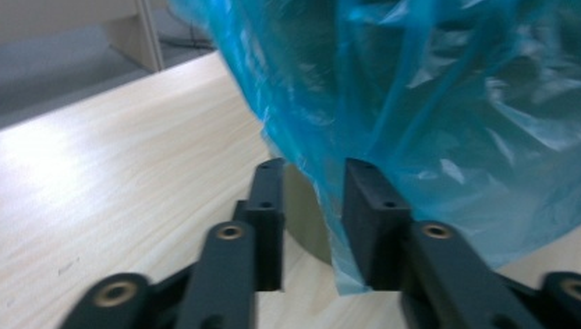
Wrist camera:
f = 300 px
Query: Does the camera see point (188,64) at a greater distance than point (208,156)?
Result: yes
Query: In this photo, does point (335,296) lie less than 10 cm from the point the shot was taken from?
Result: no
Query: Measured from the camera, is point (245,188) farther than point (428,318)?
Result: yes
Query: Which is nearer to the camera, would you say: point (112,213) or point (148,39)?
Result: point (112,213)
